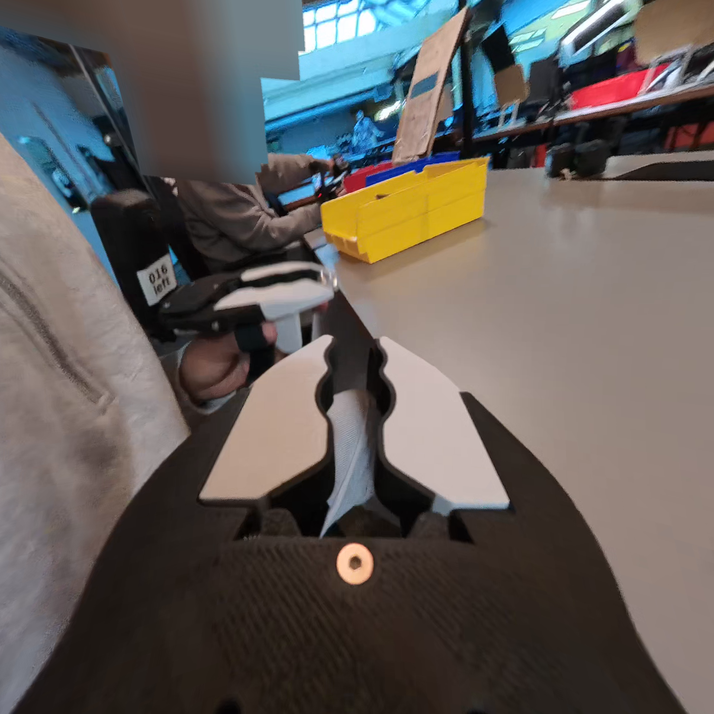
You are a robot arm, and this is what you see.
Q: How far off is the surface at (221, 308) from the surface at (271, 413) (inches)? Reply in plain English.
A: Measured in 3D, the distance from the surface at (271, 413) to the surface at (221, 308) is 7 inches.
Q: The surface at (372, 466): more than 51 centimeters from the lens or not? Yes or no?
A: no
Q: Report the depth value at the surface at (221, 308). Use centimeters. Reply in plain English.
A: The z-distance from the camera to the surface at (221, 308) is 23 centimeters.
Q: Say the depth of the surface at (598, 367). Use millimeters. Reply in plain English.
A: The distance between the lens and the surface at (598, 367) is 231 millimeters.
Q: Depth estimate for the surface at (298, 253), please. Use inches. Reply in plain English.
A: The camera is separated from the surface at (298, 253) by 42 inches.
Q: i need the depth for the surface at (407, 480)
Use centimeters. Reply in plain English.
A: The camera sees the surface at (407, 480) at a depth of 7 centimeters.
